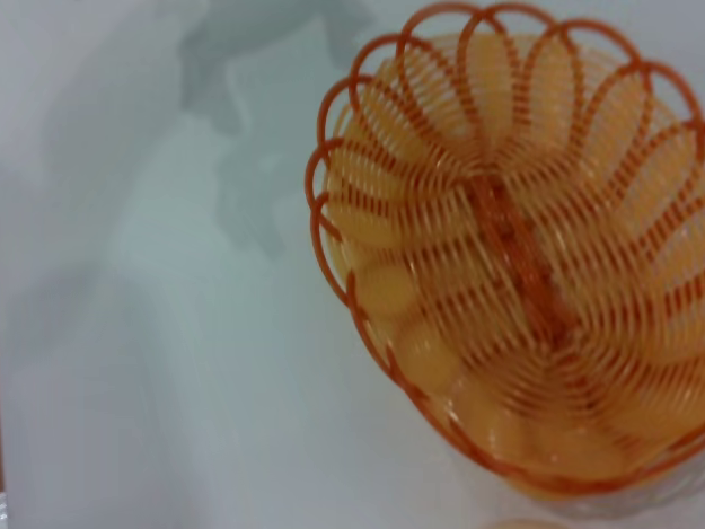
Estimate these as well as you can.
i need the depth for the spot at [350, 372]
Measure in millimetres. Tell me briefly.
Roughly 275 mm.
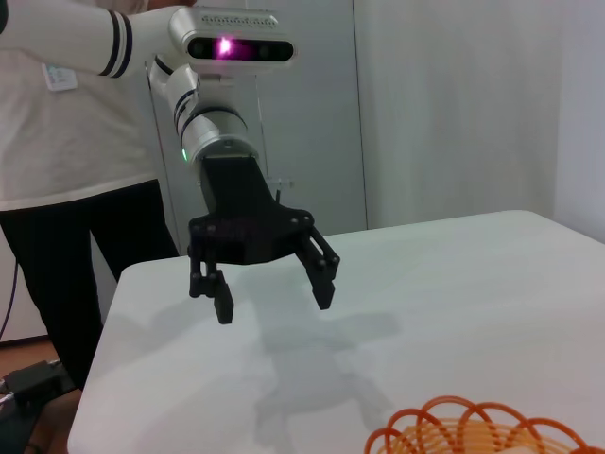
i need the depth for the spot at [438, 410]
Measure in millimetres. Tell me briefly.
Roughly 425 mm.
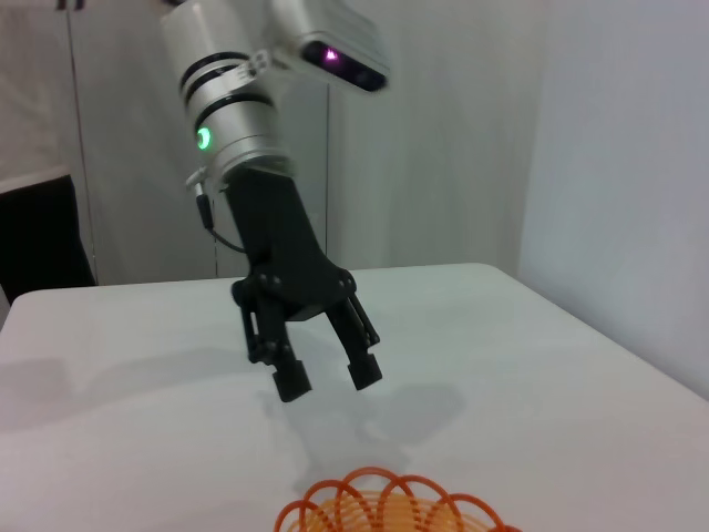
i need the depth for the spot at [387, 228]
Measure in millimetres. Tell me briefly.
Roughly 1764 mm.
